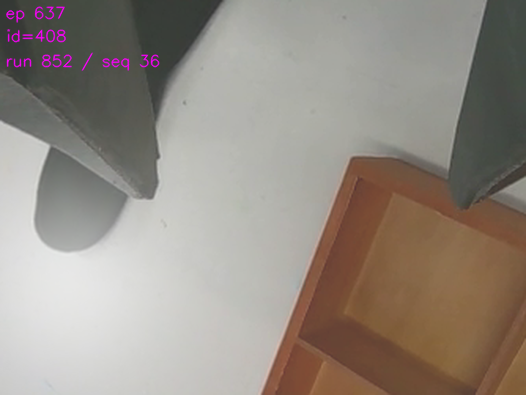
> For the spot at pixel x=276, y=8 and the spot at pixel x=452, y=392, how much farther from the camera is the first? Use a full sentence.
The offset in depth of the spot at pixel x=276, y=8 relative to the spot at pixel x=452, y=392 is 6.1 cm.
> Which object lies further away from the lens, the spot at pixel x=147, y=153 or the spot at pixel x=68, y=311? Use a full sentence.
Of the spot at pixel x=147, y=153 and the spot at pixel x=68, y=311, the more distant from the viewpoint is the spot at pixel x=68, y=311.
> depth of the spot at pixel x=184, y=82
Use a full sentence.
The spot at pixel x=184, y=82 lies at roughly 37.7 cm from the camera.
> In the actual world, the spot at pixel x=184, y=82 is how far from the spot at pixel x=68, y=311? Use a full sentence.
The real-world distance between the spot at pixel x=184, y=82 and the spot at pixel x=68, y=311 is approximately 19.4 cm.
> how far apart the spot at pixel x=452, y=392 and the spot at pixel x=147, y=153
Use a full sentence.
A straight line from the spot at pixel x=452, y=392 to the spot at pixel x=147, y=153 would be 20.4 cm long.
